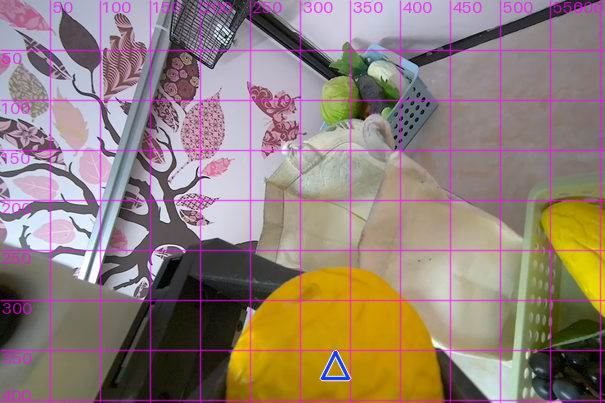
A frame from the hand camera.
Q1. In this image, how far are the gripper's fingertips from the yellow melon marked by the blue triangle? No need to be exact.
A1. 3 centimeters.

